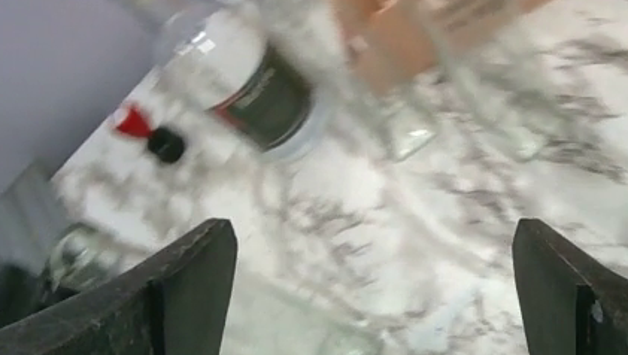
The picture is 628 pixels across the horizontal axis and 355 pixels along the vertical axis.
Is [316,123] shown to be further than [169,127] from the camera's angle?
No

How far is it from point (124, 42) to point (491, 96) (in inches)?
19.46

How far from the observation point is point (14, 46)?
770 mm

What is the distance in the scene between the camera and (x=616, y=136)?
1.509 feet

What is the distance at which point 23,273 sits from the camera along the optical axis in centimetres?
57.7

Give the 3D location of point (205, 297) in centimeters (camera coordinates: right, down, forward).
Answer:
(-2.0, 2.3, 12.9)

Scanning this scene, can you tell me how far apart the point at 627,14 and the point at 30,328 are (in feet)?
1.723

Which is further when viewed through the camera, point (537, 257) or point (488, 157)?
point (488, 157)

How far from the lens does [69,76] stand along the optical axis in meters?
0.821

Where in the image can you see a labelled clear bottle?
[245,70]

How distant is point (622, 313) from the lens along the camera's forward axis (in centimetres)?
8.4

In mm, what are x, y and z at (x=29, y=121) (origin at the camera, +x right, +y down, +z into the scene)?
(-339, -69, 826)

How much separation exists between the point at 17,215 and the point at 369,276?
498 mm

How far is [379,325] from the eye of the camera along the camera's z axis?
503mm

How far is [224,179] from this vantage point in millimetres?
666

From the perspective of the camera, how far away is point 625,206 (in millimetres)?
435

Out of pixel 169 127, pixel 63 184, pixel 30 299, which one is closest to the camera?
pixel 30 299

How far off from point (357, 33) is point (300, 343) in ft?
0.933

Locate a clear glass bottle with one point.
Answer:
[305,339]
